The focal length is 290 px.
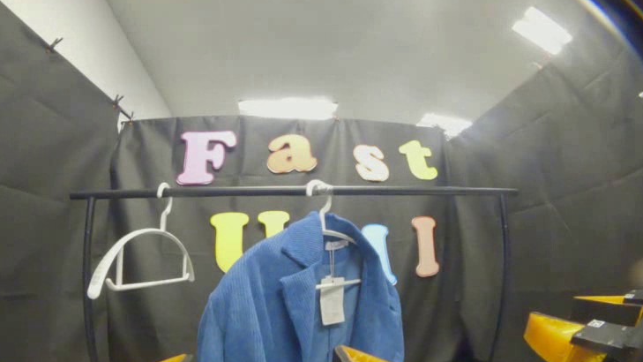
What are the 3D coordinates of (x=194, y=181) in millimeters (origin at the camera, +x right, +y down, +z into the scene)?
(-602, -5, 1249)

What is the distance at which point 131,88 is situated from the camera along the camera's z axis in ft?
5.859

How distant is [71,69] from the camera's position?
84.1 cm

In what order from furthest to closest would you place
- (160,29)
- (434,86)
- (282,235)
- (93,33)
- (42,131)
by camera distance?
(434,86) > (160,29) > (93,33) > (42,131) > (282,235)

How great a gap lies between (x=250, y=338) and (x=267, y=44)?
246.3 cm

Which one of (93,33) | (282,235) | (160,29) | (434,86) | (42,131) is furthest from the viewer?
(434,86)

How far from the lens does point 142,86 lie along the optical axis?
1.988 metres

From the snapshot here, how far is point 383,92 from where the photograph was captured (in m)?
2.838

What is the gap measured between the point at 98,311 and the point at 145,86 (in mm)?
2179

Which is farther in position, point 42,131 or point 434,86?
point 434,86

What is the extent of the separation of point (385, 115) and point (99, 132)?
2.929 m

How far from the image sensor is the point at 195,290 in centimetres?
96.4

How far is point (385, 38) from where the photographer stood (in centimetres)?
212.0

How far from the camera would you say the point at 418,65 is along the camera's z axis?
7.887ft

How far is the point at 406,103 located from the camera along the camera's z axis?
3012mm

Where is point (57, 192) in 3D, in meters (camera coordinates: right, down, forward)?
(-1.038, 0.022, 0.762)

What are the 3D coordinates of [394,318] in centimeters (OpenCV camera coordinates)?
(15.8, 29.2, 47.9)

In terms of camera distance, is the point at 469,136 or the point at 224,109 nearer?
the point at 469,136

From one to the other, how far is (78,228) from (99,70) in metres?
1.222

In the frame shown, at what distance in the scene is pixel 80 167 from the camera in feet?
3.065

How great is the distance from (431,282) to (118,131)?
1907mm

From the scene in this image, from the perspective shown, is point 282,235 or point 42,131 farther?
point 42,131

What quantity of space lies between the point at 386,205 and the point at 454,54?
1.941 metres
